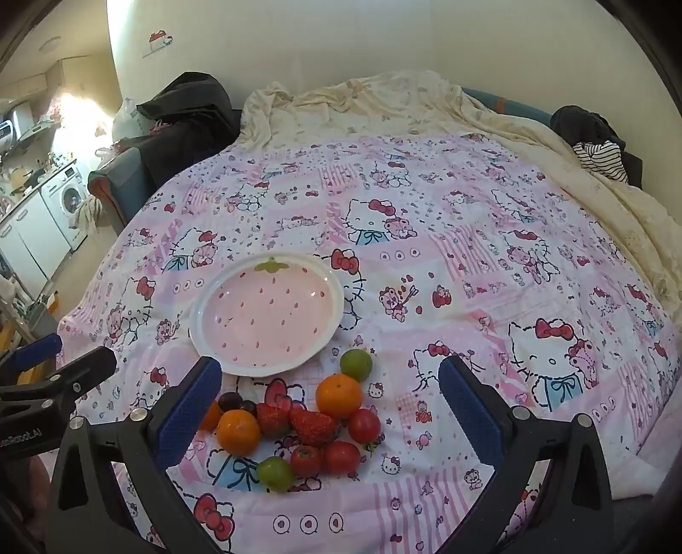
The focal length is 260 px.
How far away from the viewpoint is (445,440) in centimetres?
18.7

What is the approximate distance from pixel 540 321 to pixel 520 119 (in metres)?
0.84

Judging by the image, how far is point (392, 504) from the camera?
5.90 inches

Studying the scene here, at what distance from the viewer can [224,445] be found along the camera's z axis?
183 mm

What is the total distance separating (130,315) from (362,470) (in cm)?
38.2

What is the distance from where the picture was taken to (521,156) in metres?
0.58

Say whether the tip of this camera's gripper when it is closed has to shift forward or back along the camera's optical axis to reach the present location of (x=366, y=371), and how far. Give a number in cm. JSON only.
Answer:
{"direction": "forward", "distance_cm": 11.8}

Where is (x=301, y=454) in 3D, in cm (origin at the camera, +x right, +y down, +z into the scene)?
(-2.3, 13.7, 17.7)

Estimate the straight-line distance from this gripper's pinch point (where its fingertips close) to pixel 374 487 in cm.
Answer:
13.8

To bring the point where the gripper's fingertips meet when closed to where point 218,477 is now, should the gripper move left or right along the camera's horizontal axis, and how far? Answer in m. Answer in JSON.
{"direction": "left", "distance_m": 0.101}

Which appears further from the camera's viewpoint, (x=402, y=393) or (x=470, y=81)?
(x=470, y=81)

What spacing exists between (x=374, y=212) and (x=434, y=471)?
396mm

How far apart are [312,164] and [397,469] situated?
2.185 ft

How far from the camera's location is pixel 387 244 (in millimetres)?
379

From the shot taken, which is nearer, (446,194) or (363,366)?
(363,366)

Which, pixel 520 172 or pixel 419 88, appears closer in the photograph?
pixel 520 172

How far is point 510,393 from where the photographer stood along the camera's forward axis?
0.20 metres

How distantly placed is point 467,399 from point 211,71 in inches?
69.37

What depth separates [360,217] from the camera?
1.439 feet

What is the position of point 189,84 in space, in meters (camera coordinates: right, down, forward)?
(-0.709, -0.999, 0.887)

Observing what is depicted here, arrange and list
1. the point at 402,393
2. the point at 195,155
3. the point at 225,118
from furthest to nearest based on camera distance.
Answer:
the point at 225,118
the point at 195,155
the point at 402,393

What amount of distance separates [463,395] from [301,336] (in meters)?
0.24

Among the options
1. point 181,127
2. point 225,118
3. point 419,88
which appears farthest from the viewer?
point 419,88

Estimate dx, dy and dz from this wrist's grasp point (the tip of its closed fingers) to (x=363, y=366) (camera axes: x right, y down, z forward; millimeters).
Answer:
(32, 45, 118)

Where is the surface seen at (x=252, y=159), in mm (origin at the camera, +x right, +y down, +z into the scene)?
(-253, -402, 761)

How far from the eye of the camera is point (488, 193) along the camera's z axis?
46.6cm

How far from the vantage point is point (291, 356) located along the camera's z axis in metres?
0.28
